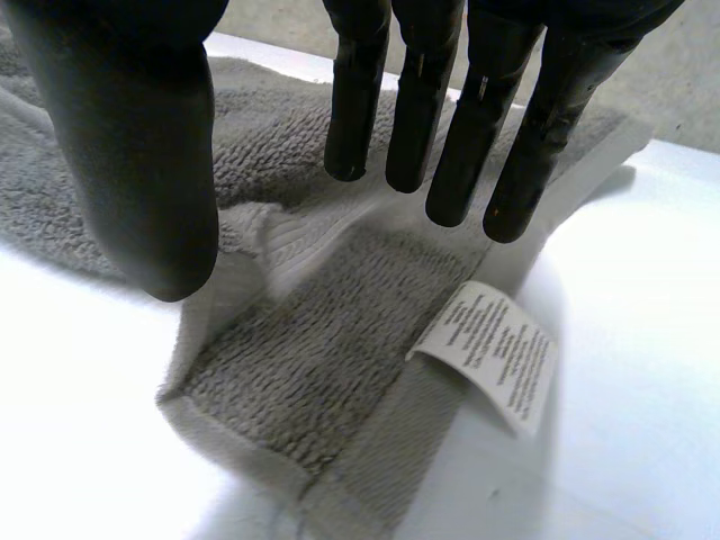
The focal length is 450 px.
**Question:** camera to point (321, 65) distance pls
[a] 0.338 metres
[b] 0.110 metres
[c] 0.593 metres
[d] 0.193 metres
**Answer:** c

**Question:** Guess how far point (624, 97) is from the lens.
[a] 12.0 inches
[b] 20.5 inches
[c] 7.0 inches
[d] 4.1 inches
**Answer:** b

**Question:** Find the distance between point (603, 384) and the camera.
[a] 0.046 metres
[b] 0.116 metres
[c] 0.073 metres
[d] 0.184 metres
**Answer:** d

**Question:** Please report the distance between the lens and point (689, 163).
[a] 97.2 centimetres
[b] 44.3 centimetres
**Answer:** b

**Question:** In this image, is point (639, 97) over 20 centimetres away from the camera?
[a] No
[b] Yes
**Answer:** b

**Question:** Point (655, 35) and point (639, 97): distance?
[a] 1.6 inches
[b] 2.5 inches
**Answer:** b

